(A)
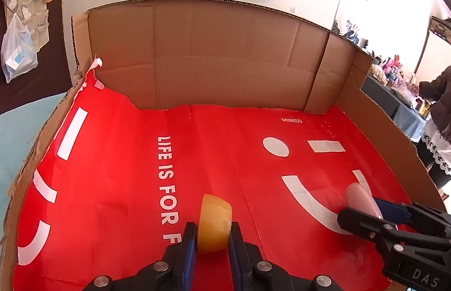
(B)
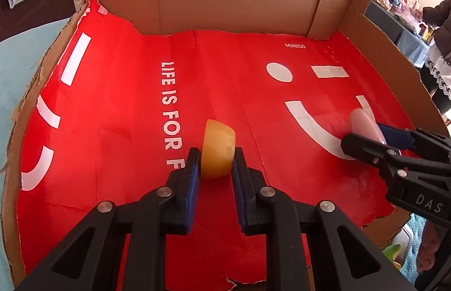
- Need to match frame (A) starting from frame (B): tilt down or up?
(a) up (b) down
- a
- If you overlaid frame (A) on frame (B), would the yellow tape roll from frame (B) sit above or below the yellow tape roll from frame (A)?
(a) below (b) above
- b
